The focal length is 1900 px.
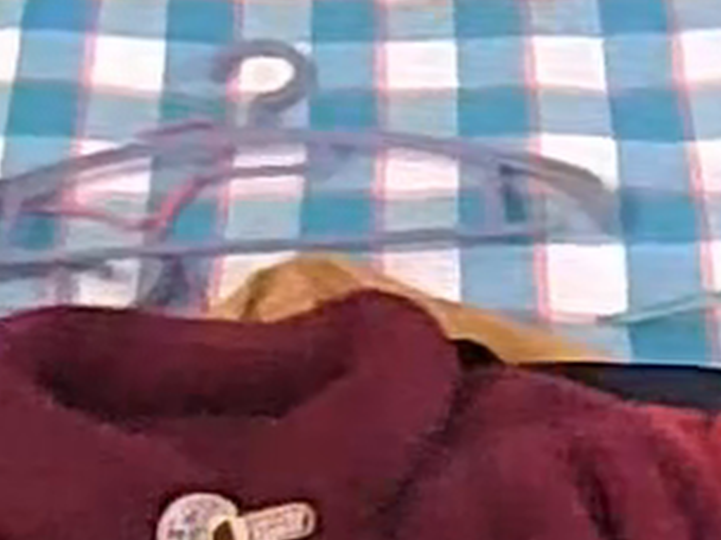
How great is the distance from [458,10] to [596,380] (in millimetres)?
341

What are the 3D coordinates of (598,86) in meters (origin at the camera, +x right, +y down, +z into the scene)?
(0.141, -0.109, 1.121)

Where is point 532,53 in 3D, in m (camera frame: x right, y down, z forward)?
(0.104, -0.131, 1.144)

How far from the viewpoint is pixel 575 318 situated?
1.01m

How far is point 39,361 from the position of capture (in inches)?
34.55

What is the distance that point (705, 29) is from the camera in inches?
45.07

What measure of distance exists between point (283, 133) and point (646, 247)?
22.5 cm

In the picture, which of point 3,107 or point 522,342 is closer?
point 522,342

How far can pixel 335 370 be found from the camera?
917 mm

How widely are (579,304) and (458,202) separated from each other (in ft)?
0.33

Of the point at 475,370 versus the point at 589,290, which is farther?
the point at 589,290

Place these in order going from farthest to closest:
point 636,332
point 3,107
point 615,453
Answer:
point 3,107, point 636,332, point 615,453

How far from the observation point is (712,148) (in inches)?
42.71

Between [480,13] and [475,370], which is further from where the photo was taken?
[480,13]

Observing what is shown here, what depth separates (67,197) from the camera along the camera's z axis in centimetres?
108.9

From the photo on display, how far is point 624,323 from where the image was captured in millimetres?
1011

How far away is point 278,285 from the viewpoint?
3.422ft

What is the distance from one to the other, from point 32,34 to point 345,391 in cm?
38.4

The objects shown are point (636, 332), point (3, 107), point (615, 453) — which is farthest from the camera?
point (3, 107)

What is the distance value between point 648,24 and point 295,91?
0.721 feet

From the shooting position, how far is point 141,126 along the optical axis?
1.13 meters

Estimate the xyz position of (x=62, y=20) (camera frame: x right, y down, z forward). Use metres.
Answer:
(-0.186, -0.156, 1.184)

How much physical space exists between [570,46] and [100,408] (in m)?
0.41
